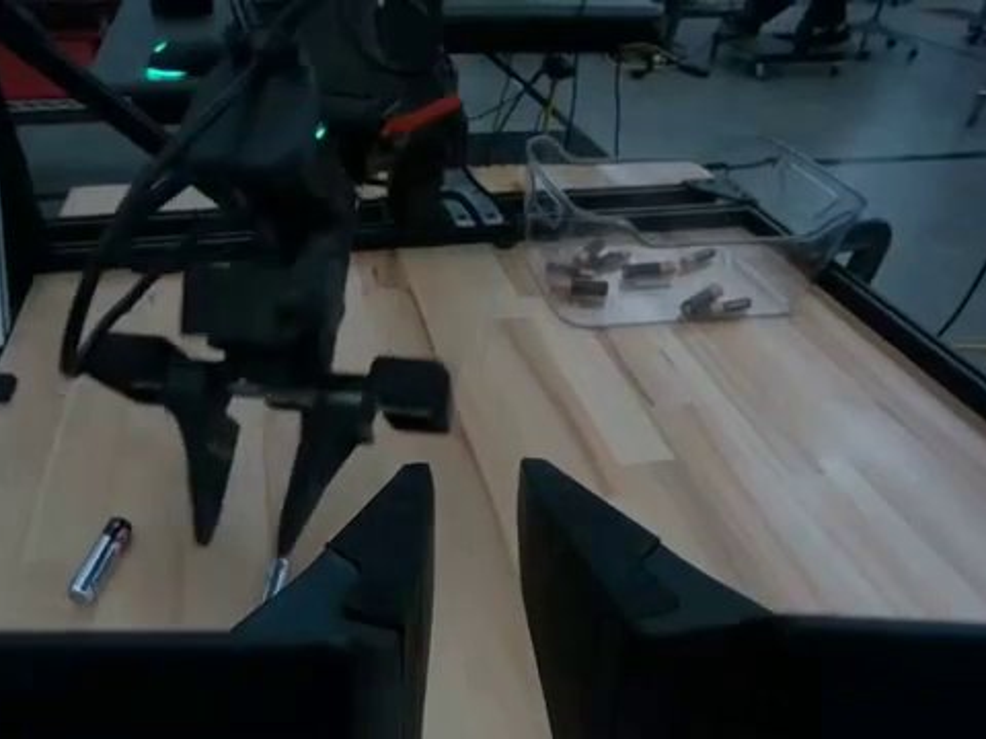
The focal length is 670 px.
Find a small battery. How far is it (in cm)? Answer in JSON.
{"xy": [118, 532], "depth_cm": 38.0}
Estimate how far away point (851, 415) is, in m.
0.493
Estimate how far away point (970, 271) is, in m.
2.277
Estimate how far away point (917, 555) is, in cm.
39.7
